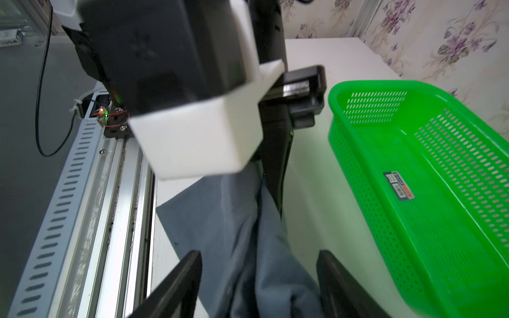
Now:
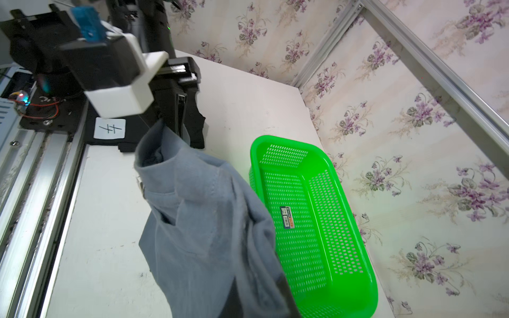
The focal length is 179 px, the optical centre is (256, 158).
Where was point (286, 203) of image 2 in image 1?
[391, 169]
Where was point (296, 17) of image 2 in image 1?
out of view
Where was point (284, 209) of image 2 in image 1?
[390, 175]
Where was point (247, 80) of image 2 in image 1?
[295, 46]
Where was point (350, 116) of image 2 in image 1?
[456, 33]
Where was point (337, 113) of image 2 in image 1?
[429, 40]
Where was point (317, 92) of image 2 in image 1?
[387, 30]
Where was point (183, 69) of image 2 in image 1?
moved
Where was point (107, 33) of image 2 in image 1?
moved
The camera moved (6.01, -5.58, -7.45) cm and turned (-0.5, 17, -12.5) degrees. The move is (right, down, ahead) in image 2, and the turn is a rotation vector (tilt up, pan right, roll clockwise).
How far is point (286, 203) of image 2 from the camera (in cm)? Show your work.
Same point in image 1: (391, 169)
Lens distortion: small
Without the rotation = (391, 169) rotated by (0.5, -17, 12.5) degrees = (317, 185)
Parallax in x = 317 - 286 = 31 px
Pixels from centre = 317 - 256 = 61 px
Depth = (focal length * move right - pixels from centre * move ahead) / parallax = (179 * 6.01 - 61 * (-7.45)) / 31 = (1075.79 - (-454.45)) / 31 = 1530.24 / 31 = 49.4 cm
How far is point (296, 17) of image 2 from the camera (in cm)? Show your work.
Same point in image 1: out of view, so can't triangulate
Depth by eye ~ 64.8 cm
